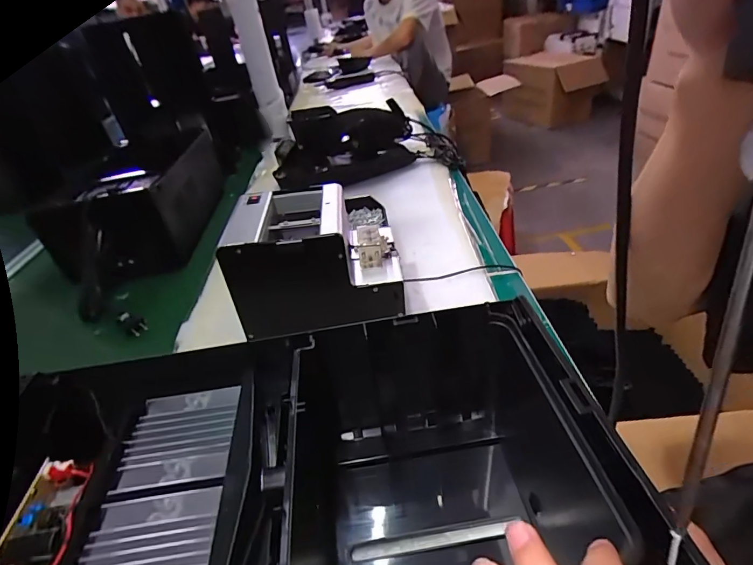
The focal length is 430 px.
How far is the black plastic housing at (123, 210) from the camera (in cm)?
80.5
